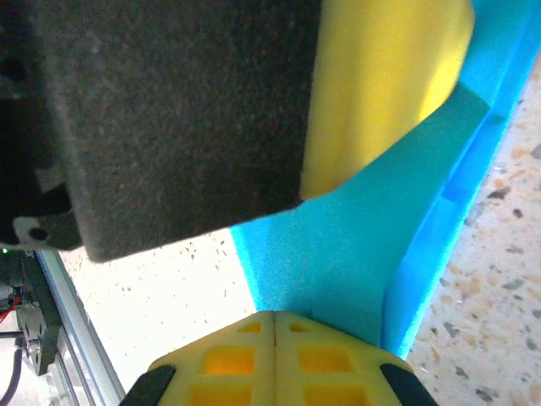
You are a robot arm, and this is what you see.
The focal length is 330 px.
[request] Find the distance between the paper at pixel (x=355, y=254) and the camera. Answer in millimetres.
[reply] approx. 77 millimetres
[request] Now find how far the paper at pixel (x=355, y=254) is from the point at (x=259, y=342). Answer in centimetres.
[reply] approx. 3.0 centimetres
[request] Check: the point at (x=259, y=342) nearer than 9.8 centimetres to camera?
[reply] yes
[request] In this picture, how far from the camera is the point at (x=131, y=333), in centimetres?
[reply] approx. 16.9 centimetres
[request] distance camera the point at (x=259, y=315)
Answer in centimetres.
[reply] approx. 8.7 centimetres
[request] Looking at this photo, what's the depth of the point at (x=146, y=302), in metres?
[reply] approx. 0.155 metres
